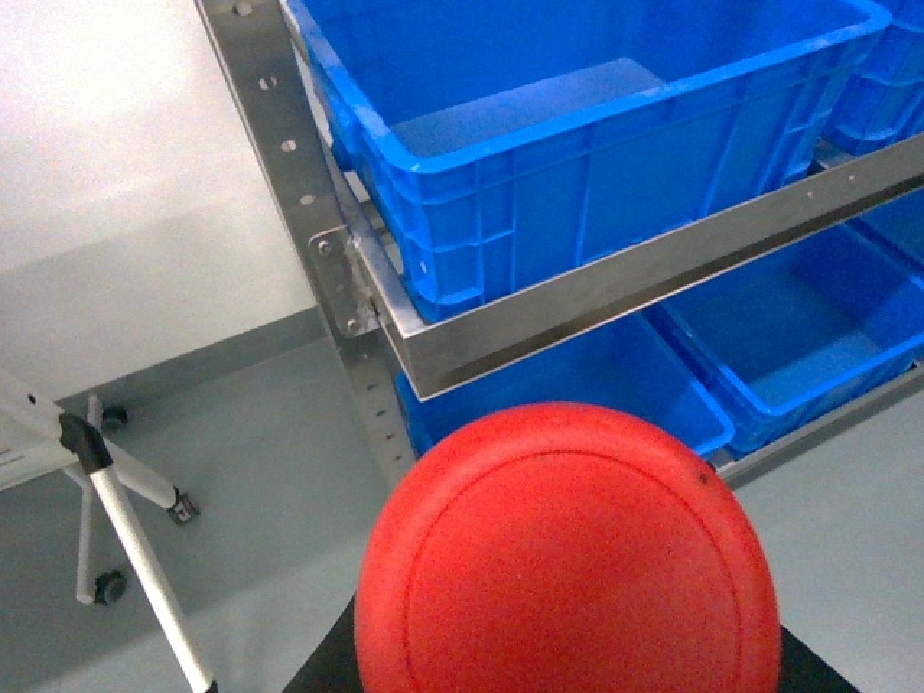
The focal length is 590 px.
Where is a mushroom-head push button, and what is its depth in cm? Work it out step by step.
Position in the image: (566, 555)
Edges: (367, 547), (761, 547)
Span in the image = 761 − 367 = 394 px
Real span ≈ 5.3 cm
Depth = focal length × real span ÷ span in the image = 590 × 5.3 ÷ 394 = 7.9 cm
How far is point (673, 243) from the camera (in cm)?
54.0
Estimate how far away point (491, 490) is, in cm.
7.8
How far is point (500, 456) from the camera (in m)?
0.079
